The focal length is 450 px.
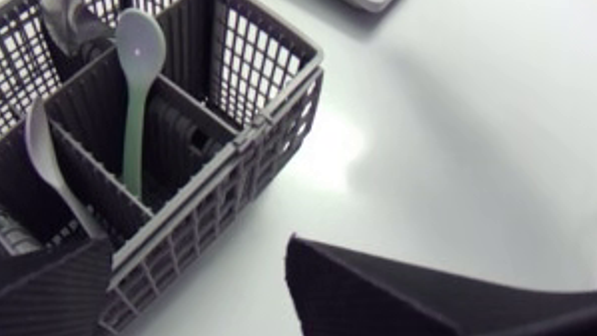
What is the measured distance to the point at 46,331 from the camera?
6.7 cm

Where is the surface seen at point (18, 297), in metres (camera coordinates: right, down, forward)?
(-0.041, 0.021, 0.057)

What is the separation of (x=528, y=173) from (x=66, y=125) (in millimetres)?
349

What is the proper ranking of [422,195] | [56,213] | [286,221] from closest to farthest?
[56,213], [286,221], [422,195]

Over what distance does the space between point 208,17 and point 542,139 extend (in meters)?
0.316

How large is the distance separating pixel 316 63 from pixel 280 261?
0.132m

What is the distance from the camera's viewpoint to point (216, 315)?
0.257 metres

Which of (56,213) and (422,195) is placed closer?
(56,213)

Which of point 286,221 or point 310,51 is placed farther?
point 286,221

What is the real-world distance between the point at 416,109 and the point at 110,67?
0.247 m

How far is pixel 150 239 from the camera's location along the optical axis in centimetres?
15.7

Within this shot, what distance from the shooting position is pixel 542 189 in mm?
351

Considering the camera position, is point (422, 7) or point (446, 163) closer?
point (446, 163)

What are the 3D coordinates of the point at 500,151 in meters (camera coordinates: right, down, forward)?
(0.172, -0.011, 0.357)

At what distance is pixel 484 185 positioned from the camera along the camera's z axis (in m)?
0.339

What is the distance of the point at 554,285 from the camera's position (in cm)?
31.3

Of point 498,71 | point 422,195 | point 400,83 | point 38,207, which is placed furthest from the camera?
point 498,71

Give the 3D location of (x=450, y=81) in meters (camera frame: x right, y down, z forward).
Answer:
(0.137, -0.073, 0.381)

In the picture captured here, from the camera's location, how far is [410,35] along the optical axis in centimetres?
39.6

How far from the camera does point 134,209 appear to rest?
17.2 centimetres

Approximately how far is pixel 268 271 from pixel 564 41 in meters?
0.435

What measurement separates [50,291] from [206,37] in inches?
7.99

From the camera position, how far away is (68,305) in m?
0.077
